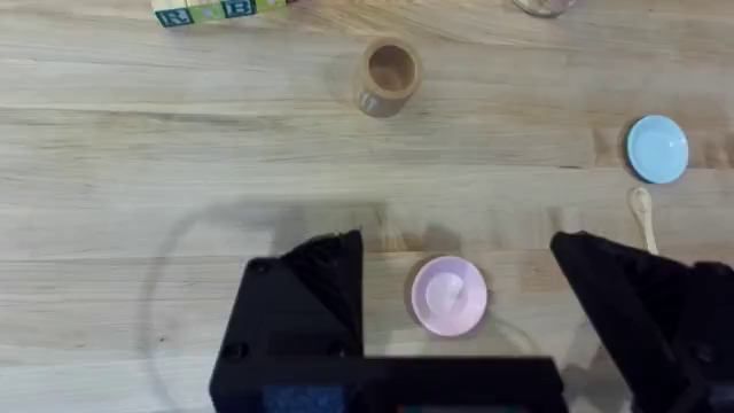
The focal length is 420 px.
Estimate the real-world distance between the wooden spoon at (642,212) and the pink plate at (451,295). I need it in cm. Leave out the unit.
24.9
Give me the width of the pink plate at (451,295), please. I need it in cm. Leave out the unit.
8.2
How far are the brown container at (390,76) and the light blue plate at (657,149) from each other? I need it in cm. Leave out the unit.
32.6
